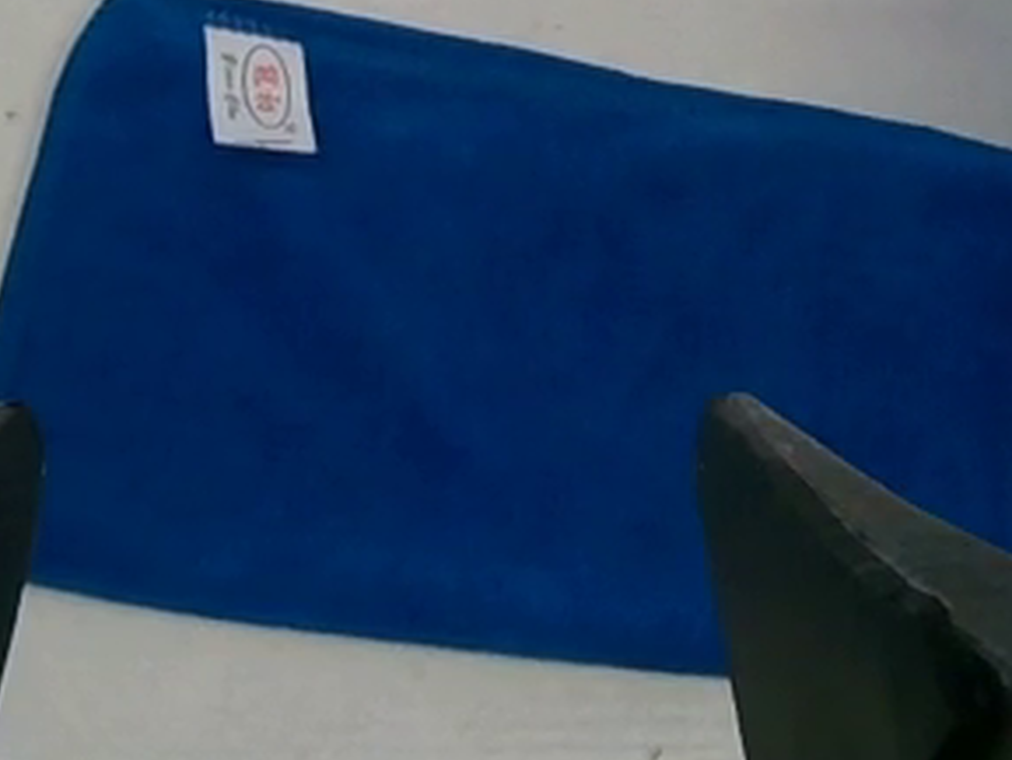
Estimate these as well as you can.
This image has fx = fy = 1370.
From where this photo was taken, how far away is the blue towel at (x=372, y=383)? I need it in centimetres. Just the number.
33.3
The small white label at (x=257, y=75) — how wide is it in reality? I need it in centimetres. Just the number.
2.5
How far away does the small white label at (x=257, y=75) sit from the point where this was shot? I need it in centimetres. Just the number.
34.9
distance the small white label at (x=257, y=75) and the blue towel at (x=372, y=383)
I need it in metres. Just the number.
0.084
